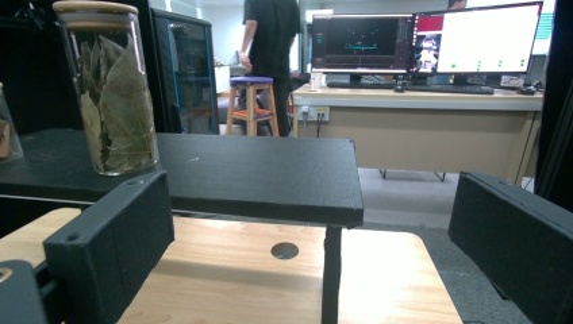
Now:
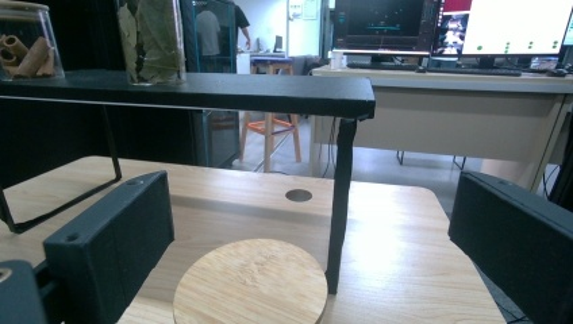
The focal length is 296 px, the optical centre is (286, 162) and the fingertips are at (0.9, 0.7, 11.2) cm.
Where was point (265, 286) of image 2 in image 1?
out of view
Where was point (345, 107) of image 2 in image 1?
[332, 213]
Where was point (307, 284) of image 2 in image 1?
out of view
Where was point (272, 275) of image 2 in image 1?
out of view
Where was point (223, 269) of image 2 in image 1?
out of view
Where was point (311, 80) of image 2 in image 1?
[293, 153]
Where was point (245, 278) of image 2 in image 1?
out of view
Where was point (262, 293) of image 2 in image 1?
out of view
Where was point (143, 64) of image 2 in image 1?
[110, 153]
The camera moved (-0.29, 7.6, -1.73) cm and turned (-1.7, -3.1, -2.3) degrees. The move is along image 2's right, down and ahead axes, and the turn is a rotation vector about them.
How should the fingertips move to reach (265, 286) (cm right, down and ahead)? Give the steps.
Match in image 1: out of view, so can't triangulate
Depth by eye ≈ 12.2 cm
Right of the camera = (x - centre x) × depth / focal length = (265 - 286) × 12.2 / 296 = -0.9 cm
Down from the camera = (y - centre y) × depth / focal length = (286 - 162) × 12.2 / 296 = 5.1 cm
Offset = (right, down, depth) - fingertips = (-0.9, 5.1, 12.2) - (0.9, 0.7, 11.2) = (-1.8, 4.4, 1.0) cm
Would closing now pinch that exact spot? no
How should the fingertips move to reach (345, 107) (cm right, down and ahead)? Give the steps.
Match in image 1: (332, 213)
Lens distortion: small
Without the rotation = (332, 213) rotated by (1.7, 3.1, 2.3) degrees = (346, 207)
Shift in y = 207 - 107 = 100 px
Pixels from centre = 207 - 162 = 45 px
Depth = (focal length × move down - pixels from centre × move ahead) / shift = (296 × 7.6 - 45 × (-1.73)) / 100 = (2249.6 - (-77.85)) / 100 = 2327.45 / 100 = 23.3 cm
Right of the camera = (x - centre x) × depth / focal length = (345 - 286) × 23.3 / 296 = 4.6 cm
Down from the camera = (y - centre y) × depth / focal length = (107 - 162) × 23.3 / 296 = -4.3 cm
Offset = (right, down, depth) - fingertips = (4.6, -4.3, 23.3) - (0.9, 0.7, 11.2) = (3.7, -5.0, 12.1) cm
Would closing now pinch that exact spot? no
